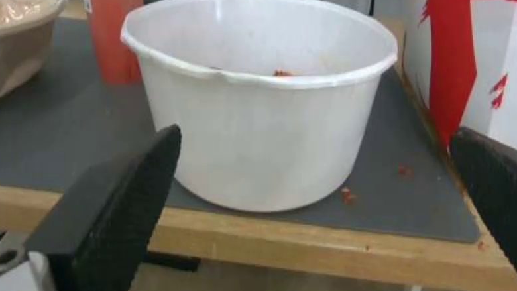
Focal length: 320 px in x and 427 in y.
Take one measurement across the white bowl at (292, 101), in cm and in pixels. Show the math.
True size ≈ 16.5 cm
Edge pixels: (149, 101), (372, 101)
Apparent size = 372 − 149 = 223 px
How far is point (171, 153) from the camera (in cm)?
11.0
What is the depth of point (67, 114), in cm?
35.0
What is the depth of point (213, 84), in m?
0.19
